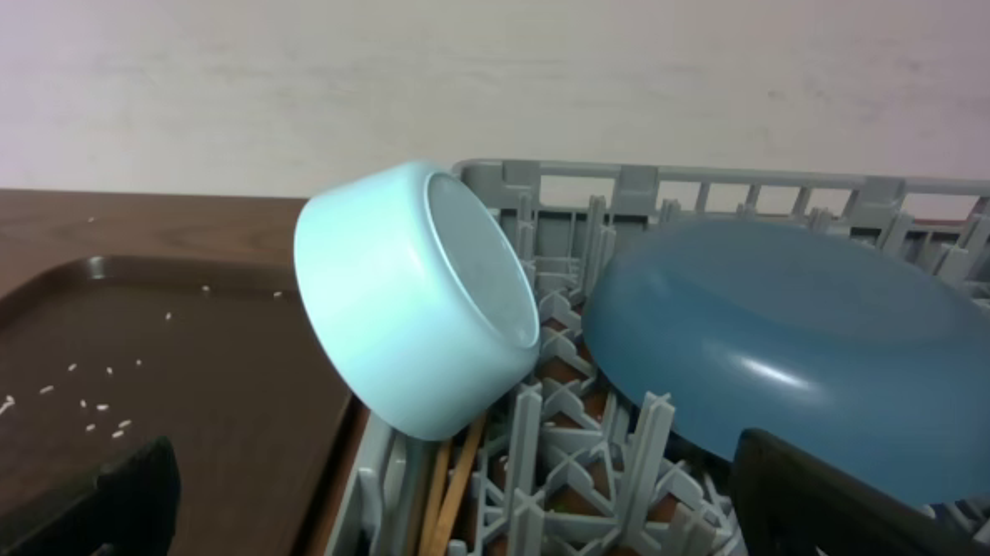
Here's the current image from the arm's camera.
Is the pointing axis of your fingers within 2.9cm of the white round bowl located at (418,299)? (Y/N) -> Y
In the direction the gripper is pointing, how far off is the white round bowl located at (418,299)? Answer in a sentence. -> In the gripper's forward direction, the gap from the tips to the white round bowl located at (418,299) measures 9.4cm.
